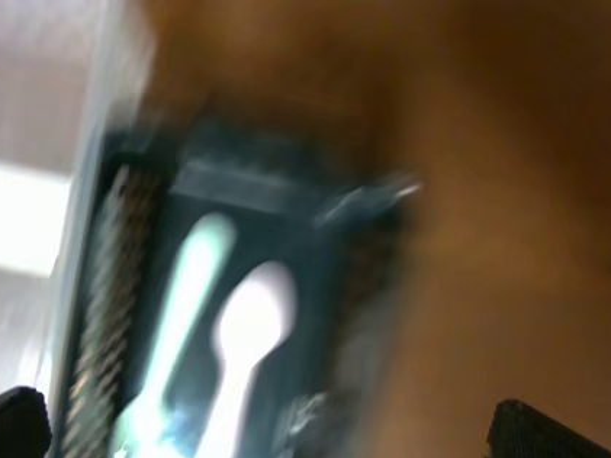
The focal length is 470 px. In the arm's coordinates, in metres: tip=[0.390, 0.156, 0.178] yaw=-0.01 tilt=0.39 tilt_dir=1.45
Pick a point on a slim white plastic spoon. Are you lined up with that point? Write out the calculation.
Slim white plastic spoon: pixel (257, 313)
Going straight down, the gripper lands at: (252, 305)
Offset right in the picture ≈ 0.003 m
Offset up in the picture ≈ -0.005 m
Picture right, in the arm's axes = (cos(yaw), sin(yaw)) = (cos(-0.01), sin(-0.01)) = (1.000, -0.010)
Picture up, in the arm's axes = (-sin(yaw), cos(yaw)) = (0.010, 1.000)
Move = offset right × picture right + offset up × picture up = 0.003 × (1.000, -0.010) + (-0.005) × (0.010, 1.000) = (0.003, -0.005) m
Goal = tip + move = (0.390, 0.156) + (0.003, -0.005) = (0.393, 0.151) m
Distance to move = √(0.003² + (-0.005)²) = 0.006 m
Lined up (within 0.02 m)? 0.006 < 0.02, so yes
